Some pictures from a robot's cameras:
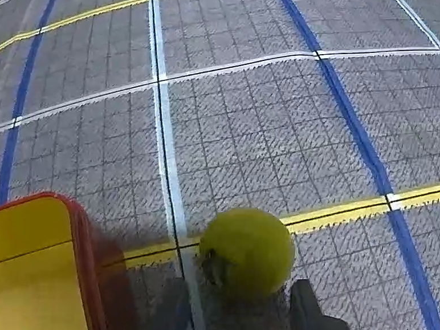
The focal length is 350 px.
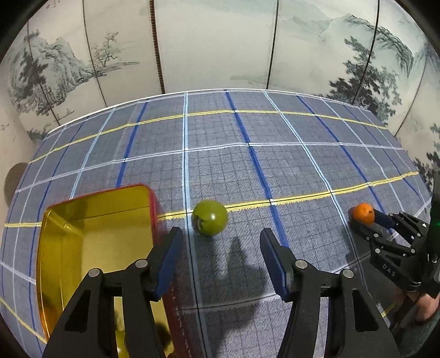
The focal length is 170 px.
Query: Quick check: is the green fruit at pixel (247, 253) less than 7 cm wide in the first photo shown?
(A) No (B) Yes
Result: (B) Yes
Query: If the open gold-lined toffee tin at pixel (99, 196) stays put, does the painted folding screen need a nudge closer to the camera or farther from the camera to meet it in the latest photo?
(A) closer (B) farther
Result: (A) closer
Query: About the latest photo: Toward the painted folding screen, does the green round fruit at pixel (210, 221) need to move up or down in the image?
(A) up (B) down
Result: (A) up
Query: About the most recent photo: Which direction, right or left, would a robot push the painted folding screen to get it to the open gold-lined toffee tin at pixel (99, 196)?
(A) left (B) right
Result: (A) left
